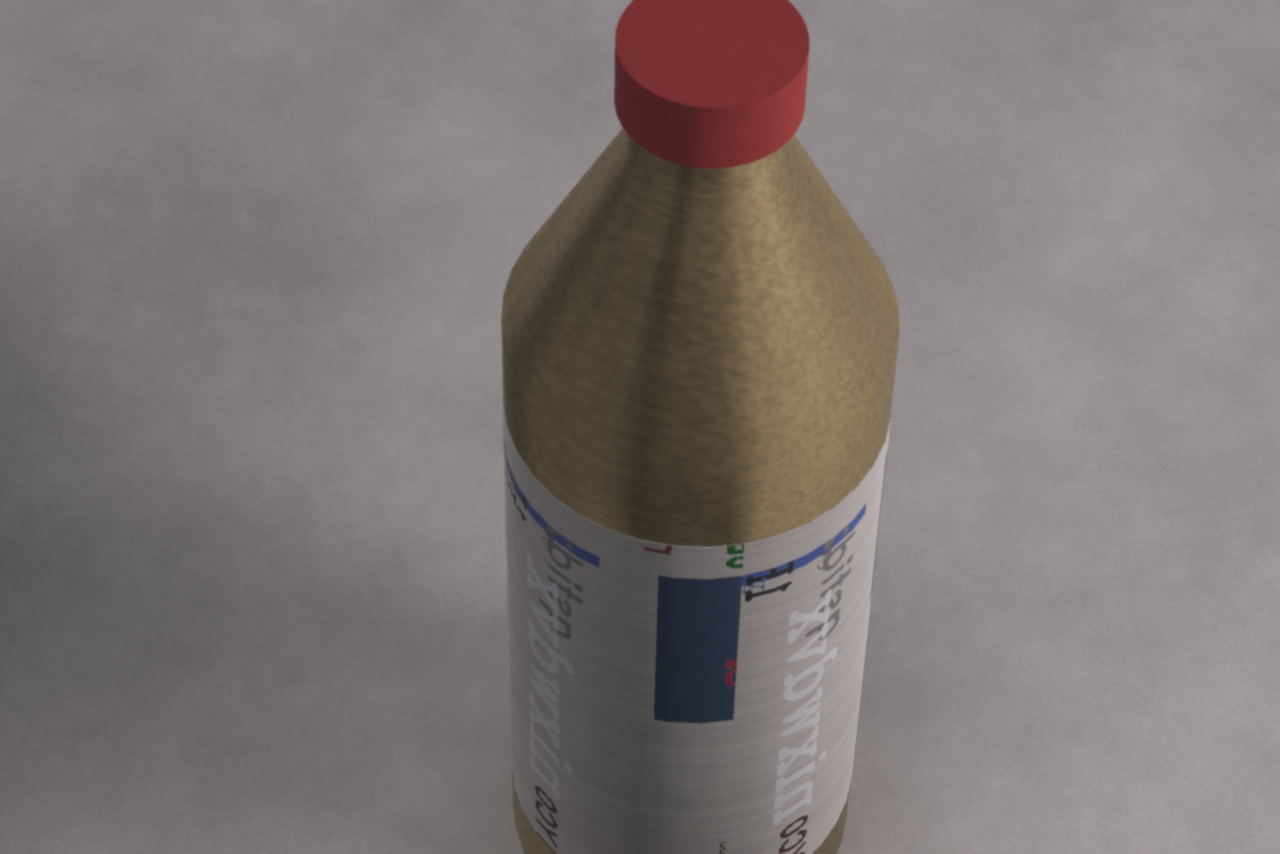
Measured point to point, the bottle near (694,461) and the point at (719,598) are 3.6 centimetres apart.
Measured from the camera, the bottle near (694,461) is 55.1 centimetres away.
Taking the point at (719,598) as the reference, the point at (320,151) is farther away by 22.1 centimetres.
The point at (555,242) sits 55.7 centimetres from the camera.
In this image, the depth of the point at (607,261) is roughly 54.4 centimetres.
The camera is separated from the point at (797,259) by 54.3 centimetres.
